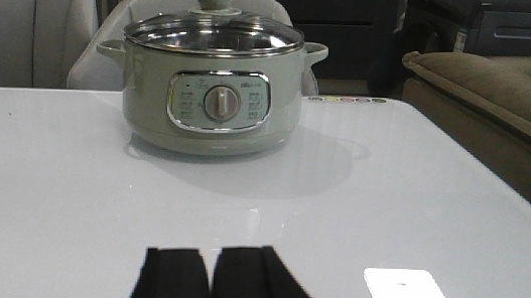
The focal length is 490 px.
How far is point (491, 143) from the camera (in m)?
1.244
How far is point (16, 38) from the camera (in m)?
1.505
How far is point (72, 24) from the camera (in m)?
1.402
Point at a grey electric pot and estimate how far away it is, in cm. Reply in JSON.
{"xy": [214, 71], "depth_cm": 56.3}
